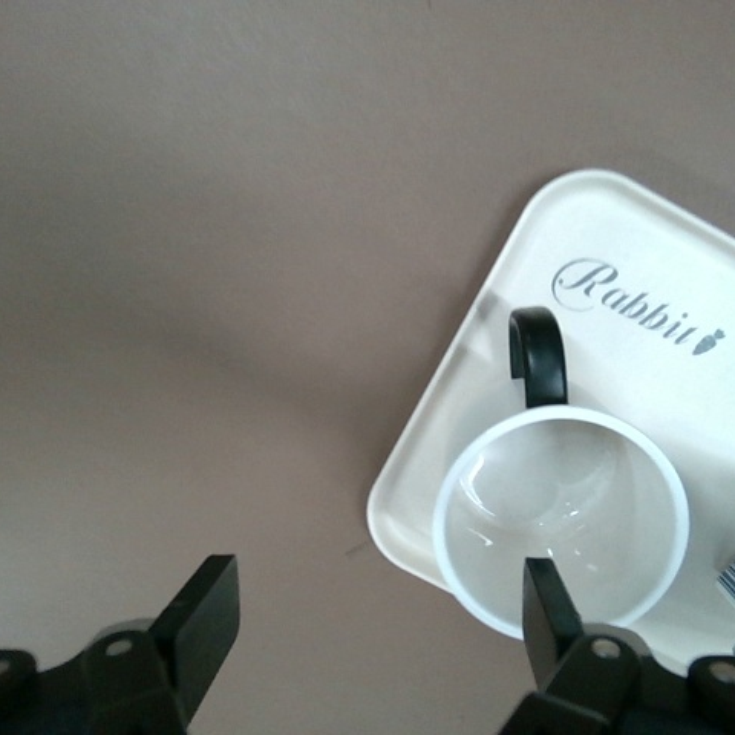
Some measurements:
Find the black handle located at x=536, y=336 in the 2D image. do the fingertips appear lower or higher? lower
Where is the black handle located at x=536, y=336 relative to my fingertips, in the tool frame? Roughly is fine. 6 cm to the right, 7 cm up, 7 cm forward
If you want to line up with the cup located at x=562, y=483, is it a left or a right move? right
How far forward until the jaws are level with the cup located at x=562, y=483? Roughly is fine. 14 cm
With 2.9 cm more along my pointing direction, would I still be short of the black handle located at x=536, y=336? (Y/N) Y
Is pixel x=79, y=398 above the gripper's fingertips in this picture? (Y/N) Y
